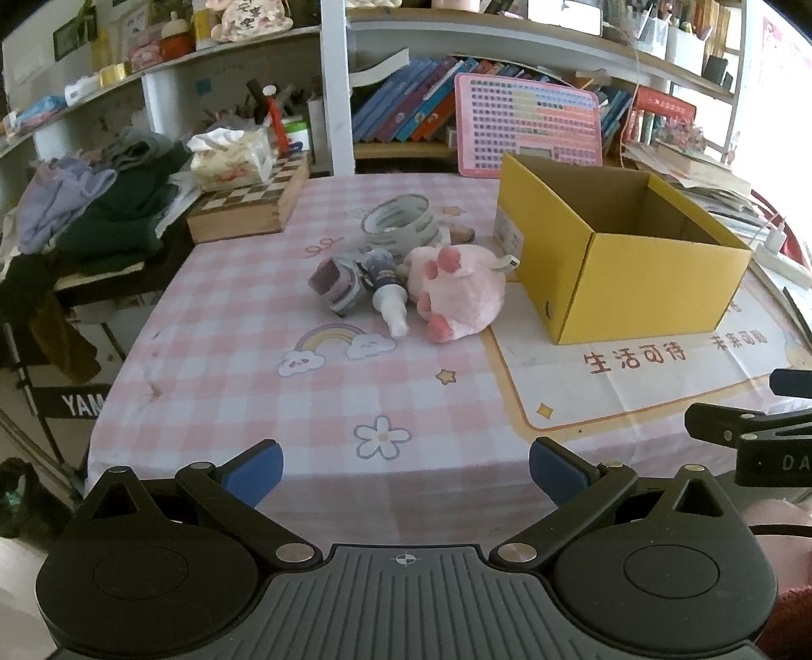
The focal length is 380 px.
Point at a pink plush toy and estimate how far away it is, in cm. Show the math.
Position in the image: (457, 295)
Endpoints: (414, 301), (513, 268)
Size in pixels = √((513 - 414)² + (301 - 268)²) = 104 px
Actual size ≈ 9.3 cm
Depth = focal length · actual size / size in pixels = 380 · 9.3 / 104 = 34.0 cm
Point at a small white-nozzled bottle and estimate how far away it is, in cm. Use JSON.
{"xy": [388, 300], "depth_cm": 34.5}
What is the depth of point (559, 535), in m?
0.064
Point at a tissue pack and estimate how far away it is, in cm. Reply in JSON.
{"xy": [229, 158], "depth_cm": 47.8}
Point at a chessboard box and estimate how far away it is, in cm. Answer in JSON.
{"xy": [249, 203], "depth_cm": 47.4}
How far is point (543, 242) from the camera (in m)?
0.344
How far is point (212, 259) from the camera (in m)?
0.458
